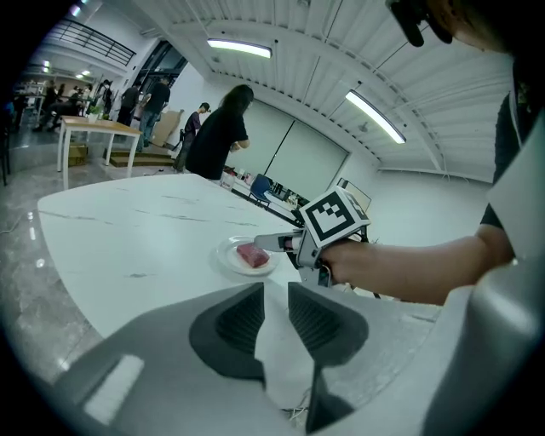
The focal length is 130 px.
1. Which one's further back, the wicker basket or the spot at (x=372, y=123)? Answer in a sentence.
I can't find the wicker basket in this picture.
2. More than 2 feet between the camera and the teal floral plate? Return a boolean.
I can't tell, because I don't see any teal floral plate.
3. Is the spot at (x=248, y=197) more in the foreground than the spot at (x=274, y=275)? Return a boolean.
False
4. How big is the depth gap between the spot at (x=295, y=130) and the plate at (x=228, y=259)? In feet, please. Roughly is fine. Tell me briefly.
Around 10 feet, I think.
